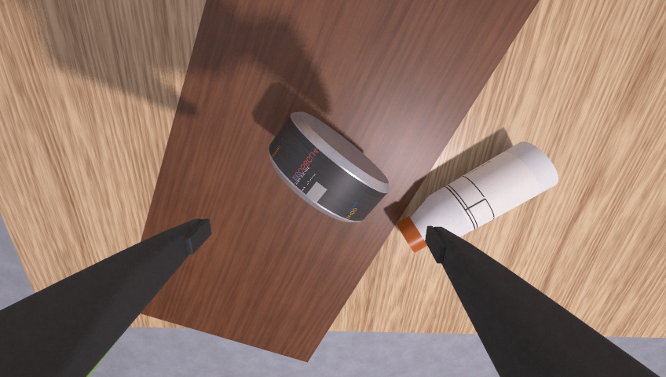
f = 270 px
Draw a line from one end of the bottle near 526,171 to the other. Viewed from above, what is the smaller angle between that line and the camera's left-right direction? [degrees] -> 34 deg.
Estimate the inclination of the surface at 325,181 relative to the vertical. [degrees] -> 82 deg.
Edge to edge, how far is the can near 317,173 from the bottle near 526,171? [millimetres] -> 44 mm.
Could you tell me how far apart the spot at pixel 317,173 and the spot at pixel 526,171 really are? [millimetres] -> 163 mm.
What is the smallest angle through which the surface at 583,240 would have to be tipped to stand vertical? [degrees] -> 90 deg.
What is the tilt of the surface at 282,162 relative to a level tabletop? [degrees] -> 46 deg.
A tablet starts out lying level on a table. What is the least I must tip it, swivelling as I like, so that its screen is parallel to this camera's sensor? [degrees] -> 22 deg.
